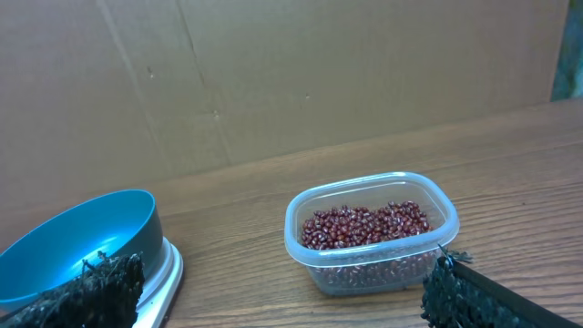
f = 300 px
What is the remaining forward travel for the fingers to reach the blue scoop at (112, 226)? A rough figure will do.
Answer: 25 cm
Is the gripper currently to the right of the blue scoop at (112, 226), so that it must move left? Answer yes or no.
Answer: yes
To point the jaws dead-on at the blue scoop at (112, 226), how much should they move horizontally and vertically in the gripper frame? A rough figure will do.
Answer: 24 cm left, 17 cm down
